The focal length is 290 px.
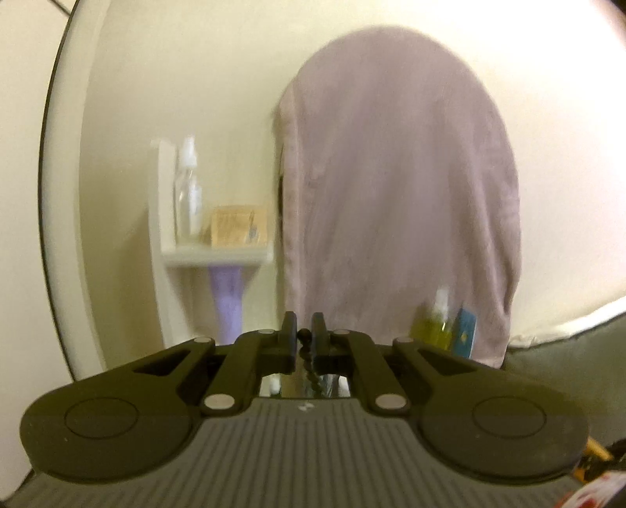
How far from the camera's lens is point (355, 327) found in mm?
394

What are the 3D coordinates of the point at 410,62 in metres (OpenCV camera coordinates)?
(0.161, -0.285, 0.360)

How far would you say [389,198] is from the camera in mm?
377

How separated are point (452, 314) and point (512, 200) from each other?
0.744ft

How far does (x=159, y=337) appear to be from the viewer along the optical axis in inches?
14.97

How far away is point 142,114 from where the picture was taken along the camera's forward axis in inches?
13.05

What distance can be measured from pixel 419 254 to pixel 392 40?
0.335 meters

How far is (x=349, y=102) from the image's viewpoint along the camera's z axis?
1.161 feet

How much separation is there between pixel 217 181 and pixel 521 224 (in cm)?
56.1

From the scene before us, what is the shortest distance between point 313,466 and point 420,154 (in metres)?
0.409

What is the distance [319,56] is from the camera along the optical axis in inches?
13.67

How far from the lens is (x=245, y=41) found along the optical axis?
33.6 cm

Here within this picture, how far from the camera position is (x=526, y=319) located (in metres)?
0.503

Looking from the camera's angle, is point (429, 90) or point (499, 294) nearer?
point (429, 90)

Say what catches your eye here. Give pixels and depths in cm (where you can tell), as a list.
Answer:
- small white shelf (213, 256): 28.2 cm
- hanging mauve towel (395, 188): 37.7 cm
- dark beaded strand (309, 362)

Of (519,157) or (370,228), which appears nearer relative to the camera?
(370,228)

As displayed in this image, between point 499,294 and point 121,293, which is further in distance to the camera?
point 499,294

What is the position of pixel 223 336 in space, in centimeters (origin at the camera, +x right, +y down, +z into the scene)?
(-9.7, 10.6, 32.6)
